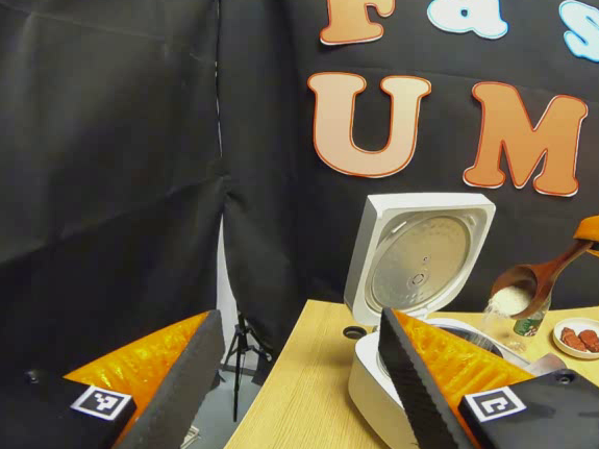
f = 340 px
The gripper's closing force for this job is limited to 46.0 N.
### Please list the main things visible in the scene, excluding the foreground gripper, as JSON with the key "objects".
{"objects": ["white rice cooker with open lid", "wooden table", "brown wooden ladle holding white grains", "small white dish of reddish-brown food", "black tripod", "large decorative letters", "black fabric backdrop"]}

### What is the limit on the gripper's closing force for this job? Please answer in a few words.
46.0 N

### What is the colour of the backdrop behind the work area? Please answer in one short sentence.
The backdrop is black.

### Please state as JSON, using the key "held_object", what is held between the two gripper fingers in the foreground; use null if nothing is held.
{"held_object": null}

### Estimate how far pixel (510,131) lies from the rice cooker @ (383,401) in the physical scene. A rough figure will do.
76 cm.

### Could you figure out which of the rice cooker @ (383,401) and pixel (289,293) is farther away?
Pixel (289,293).

